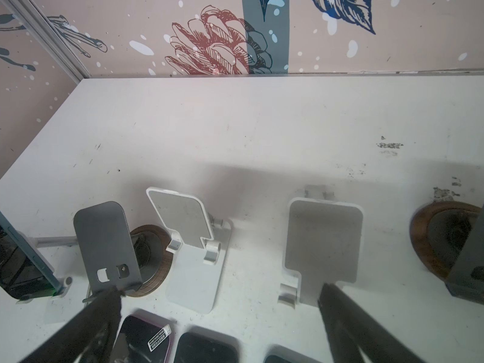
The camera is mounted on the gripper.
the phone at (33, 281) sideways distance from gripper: 22.8 centimetres left.
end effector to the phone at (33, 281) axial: 10.9 centimetres.
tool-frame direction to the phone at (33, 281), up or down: Down.
